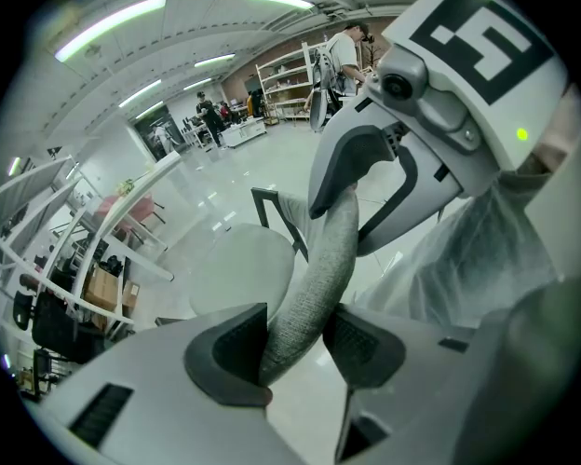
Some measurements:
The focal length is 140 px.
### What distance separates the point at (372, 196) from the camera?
That's 1177 mm.

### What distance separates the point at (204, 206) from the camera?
That's 1672 mm.

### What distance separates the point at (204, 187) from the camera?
That's 2003 mm.

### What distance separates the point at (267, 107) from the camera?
That's 3475 mm.

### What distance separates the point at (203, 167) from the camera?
That's 2626 mm.

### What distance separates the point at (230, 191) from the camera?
That's 1737 mm.

